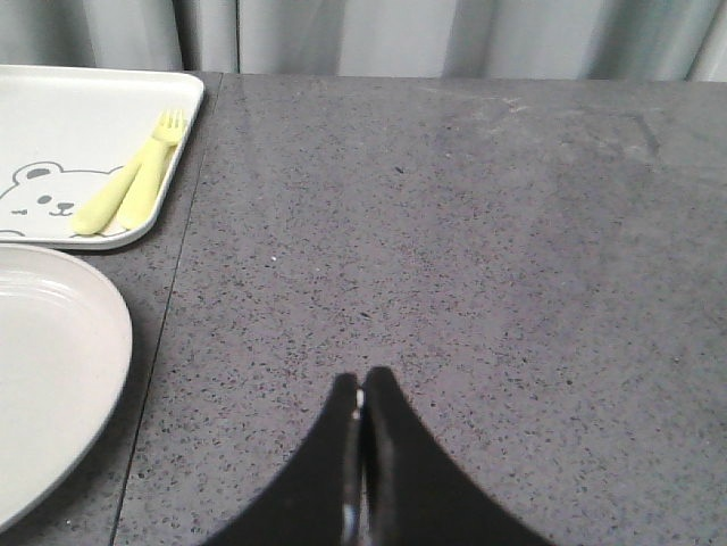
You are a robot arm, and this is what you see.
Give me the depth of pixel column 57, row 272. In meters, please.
around 0.345 m

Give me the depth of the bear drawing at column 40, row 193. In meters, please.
around 0.425 m

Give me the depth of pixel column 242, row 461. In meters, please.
around 0.282 m

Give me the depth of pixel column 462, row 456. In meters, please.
around 0.292 m

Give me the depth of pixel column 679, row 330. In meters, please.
around 0.371 m

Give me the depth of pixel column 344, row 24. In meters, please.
around 0.618 m

